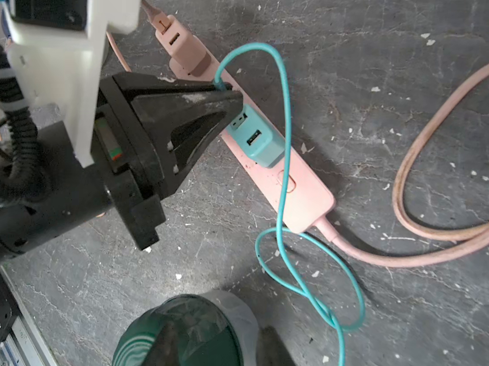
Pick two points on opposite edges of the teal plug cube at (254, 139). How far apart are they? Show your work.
True size ~ 2.8 cm
Opposite edges: (243, 151), (270, 123)
Size in pixels = sqrt((270 - 243)**2 + (151 - 123)**2) = 39 px
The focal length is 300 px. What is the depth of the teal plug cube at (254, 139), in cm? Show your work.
Depth = focal length * true size / size in pixels = 300 * 2.8 / 39 = 21.5 cm
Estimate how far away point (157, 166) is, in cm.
16.3
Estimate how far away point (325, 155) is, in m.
0.273
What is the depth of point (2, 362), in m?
0.434
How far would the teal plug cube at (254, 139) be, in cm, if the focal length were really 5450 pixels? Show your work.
Depth = focal length * true size / size in pixels = 5450 * 2.8 / 39 = 391.3 cm
